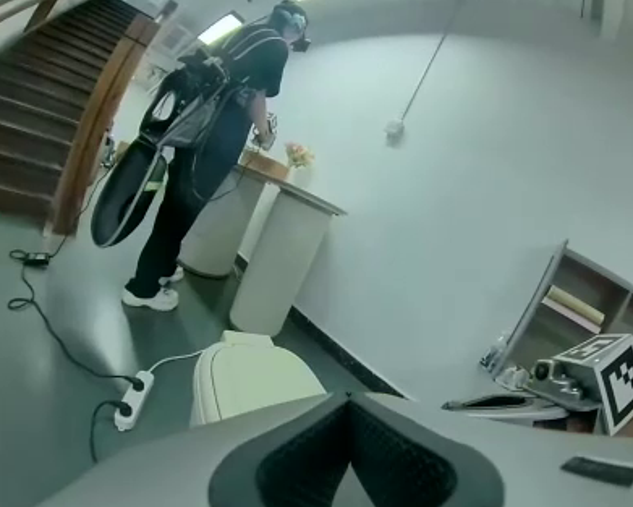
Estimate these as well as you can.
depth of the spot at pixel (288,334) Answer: 142.5 cm from the camera.
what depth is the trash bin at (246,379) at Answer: Estimated at 36.6 cm.
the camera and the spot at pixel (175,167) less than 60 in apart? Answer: yes
